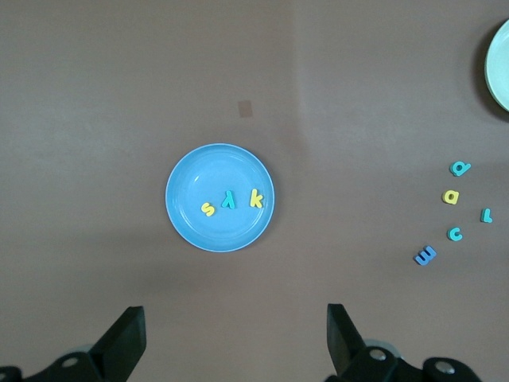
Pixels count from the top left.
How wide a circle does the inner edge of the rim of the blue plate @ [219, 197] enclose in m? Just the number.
0.187
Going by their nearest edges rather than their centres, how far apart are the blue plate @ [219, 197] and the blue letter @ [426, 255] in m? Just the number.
0.285
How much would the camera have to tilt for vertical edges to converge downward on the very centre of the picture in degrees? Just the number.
4
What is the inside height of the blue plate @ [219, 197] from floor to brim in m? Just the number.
0.017
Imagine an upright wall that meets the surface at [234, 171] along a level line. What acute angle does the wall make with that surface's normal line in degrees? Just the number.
1
